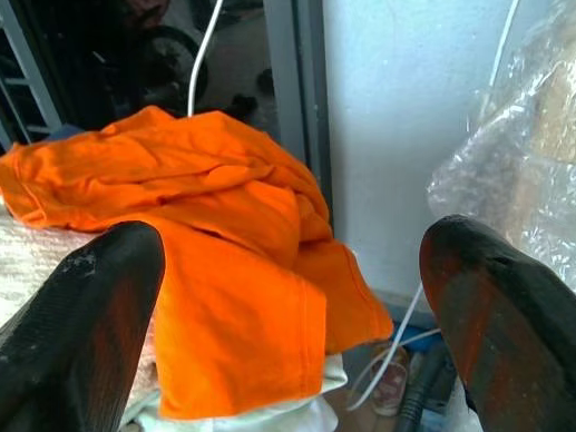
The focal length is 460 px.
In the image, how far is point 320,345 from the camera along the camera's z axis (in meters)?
0.257

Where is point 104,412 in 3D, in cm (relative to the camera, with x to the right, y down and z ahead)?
(-2.9, 3.1, 7.0)

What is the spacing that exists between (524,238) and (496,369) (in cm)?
16.9

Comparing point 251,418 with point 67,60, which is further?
point 67,60

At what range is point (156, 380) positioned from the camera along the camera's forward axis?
238 millimetres

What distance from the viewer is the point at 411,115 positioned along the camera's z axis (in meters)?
0.782

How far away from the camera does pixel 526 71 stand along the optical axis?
0.209 m

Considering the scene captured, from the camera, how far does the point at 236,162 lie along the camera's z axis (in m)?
0.354

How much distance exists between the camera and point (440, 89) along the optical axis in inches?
28.90

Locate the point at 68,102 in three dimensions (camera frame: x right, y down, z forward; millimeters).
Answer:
(-546, -282, 1104)

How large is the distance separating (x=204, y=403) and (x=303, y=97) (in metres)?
0.653

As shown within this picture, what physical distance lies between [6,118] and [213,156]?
109.0 cm

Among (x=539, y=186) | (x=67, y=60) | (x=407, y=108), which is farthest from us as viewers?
(x=67, y=60)

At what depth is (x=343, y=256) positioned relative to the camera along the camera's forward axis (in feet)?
1.248

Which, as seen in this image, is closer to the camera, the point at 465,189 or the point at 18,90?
the point at 465,189

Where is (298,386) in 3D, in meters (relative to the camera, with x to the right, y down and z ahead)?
(0.005, 0.094, 0.249)

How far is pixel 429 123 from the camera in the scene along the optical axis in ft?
2.544

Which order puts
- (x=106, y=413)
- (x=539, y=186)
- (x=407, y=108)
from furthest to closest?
(x=407, y=108) > (x=539, y=186) > (x=106, y=413)

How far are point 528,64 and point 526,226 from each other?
0.075 m

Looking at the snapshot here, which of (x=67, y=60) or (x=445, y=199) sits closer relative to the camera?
(x=445, y=199)

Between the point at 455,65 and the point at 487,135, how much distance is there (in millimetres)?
538

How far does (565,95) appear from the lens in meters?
0.192
